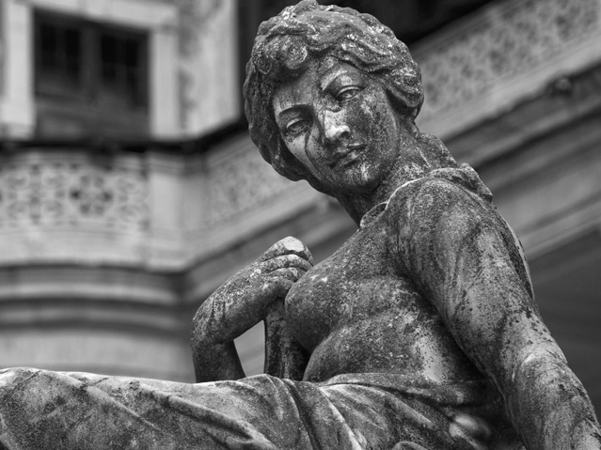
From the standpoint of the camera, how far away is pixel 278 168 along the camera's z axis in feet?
26.2

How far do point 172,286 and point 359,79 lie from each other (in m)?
20.8

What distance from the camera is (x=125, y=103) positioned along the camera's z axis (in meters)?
32.9

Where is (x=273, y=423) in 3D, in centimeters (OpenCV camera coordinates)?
(-6, 41, 727)

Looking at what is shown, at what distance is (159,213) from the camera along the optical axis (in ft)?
93.6

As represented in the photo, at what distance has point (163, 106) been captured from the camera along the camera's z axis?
3301 centimetres

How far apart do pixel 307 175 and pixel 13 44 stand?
24.5 metres

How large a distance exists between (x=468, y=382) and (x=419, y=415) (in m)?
0.18

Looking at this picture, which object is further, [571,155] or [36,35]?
[36,35]

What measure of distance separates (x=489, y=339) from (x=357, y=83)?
0.75 m

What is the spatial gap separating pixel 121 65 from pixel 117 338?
503cm

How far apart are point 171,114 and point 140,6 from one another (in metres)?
1.07

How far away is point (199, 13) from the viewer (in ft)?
110

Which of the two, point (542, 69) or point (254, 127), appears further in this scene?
point (542, 69)

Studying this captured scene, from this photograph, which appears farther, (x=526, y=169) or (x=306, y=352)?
(x=526, y=169)

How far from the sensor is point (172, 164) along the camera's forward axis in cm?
2869

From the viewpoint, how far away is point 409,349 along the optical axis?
24.9 ft

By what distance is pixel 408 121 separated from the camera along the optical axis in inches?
314

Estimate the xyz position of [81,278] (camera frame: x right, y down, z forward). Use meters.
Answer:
(-1.77, 0.43, 28.36)

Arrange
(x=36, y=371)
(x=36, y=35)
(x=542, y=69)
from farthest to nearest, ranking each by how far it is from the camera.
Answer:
(x=36, y=35) → (x=542, y=69) → (x=36, y=371)

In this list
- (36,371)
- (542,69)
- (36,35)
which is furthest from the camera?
(36,35)

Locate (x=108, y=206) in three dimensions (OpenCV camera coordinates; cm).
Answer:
(-156, -15, 2850)

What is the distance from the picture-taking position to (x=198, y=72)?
33338 millimetres
